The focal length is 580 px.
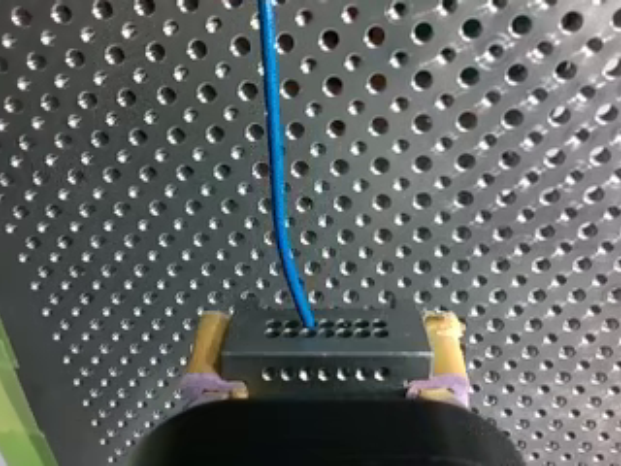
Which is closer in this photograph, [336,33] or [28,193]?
[336,33]

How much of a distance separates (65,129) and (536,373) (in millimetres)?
296

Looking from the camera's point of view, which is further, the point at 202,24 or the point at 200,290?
the point at 200,290

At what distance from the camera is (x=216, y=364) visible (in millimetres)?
119

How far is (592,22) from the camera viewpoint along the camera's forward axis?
0.242 m

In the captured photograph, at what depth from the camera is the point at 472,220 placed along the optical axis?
29.7 cm

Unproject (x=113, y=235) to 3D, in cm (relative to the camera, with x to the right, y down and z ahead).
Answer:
(-11.1, 0.2, 33.2)

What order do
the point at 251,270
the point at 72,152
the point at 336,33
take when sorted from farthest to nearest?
the point at 251,270 → the point at 72,152 → the point at 336,33

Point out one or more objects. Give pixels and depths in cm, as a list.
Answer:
- black connector [325, 360]: 11.3 cm

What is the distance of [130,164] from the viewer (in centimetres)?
30.7

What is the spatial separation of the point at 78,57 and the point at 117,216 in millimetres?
85

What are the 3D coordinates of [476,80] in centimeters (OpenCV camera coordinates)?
(7.4, -6.8, 26.3)

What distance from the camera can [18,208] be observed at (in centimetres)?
33.5

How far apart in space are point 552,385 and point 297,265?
170mm

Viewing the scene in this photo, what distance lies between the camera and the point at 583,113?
262mm

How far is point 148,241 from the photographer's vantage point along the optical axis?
0.331 m

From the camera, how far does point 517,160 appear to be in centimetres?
27.8

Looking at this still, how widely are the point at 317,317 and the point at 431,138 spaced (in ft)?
0.576
